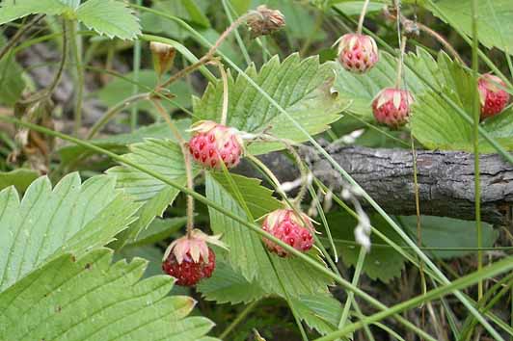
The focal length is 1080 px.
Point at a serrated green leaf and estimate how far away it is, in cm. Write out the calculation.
Position in the image: (285, 91)
Endpoints: (195, 110), (343, 100)
Size in pixels = √((343 − 195)² + (110 − 100)²) = 148 px
Real size ≈ 3.5 cm
Distance from the camera = focal length × real size ÷ size in pixels = 1080 × 3.5 ÷ 148 = 25.5 cm
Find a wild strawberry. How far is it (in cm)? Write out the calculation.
Position in the image: (191, 258)
Endpoints: (172, 275), (218, 236)
Size in pixels = √((218 − 172)² + (275 − 236)²) = 60 px
Real size ≈ 1.3 cm
Distance from the camera = focal length × real size ÷ size in pixels = 1080 × 1.3 ÷ 60 = 23.4 cm
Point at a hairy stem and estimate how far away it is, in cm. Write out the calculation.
Position in the image: (186, 163)
Endpoints: (156, 100), (190, 235)
Size in pixels = √((190 − 156)² + (235 − 100)²) = 139 px
Real size ≈ 3.2 cm
Distance from the camera = focal length × real size ÷ size in pixels = 1080 × 3.2 ÷ 139 = 24.9 cm
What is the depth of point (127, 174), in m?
0.247
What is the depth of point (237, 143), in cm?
23.0
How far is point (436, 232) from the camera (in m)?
0.292
